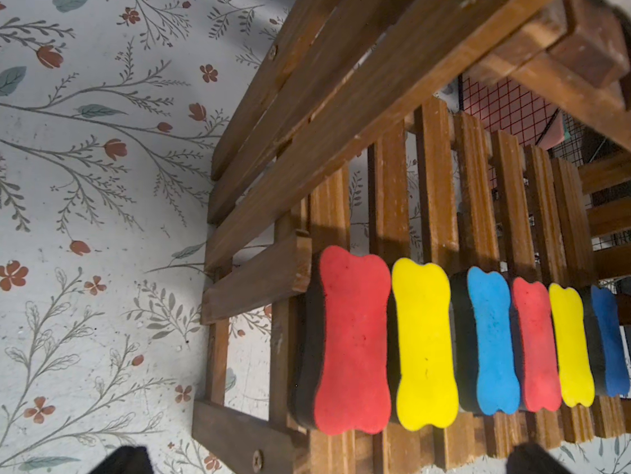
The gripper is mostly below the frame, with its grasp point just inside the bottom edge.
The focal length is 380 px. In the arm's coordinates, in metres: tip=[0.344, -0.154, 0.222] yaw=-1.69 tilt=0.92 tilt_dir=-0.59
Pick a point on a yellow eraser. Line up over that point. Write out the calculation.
Yellow eraser: at (426, 402)
Where the gripper would land: (173, 415)
Gap right in the picture ≈ 0.075 m
Gap up in the picture ≈ 0.010 m
Picture right, in the arm's axes = (cos(yaw), sin(yaw)) = (cos(-1.69), sin(-1.69)) = (-0.119, -0.993)
Picture up, in the arm's axes = (-sin(yaw), cos(yaw)) = (0.993, -0.119)
Move = gap right · picture right + gap up · picture up = 0.075 · (-0.119, -0.993) + 0.010 · (0.993, -0.119) = (0.001, -0.076) m
New position = tip + move = (0.344, -0.154) + (0.001, -0.076) = (0.345, -0.230) m
Length of the move = √(0.001² + (-0.076)²) = 0.076 m
Lined up before the move (within 0.02 m)? 0.076 ≥ 0.02, so no
